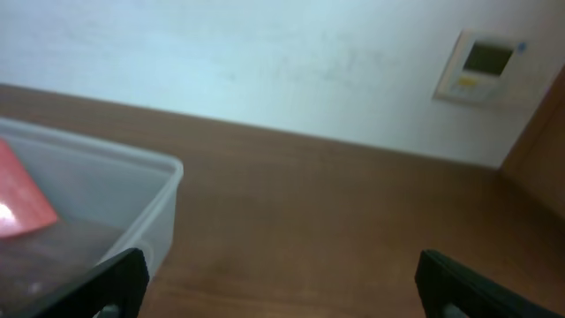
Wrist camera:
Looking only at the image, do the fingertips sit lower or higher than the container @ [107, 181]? Lower.
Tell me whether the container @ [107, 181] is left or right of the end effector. Left.
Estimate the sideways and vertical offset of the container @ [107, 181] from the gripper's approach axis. Left: 0.18 m and down: 0.07 m.
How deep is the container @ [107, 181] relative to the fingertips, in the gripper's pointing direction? 0.18 m.
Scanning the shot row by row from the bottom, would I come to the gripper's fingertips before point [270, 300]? No.
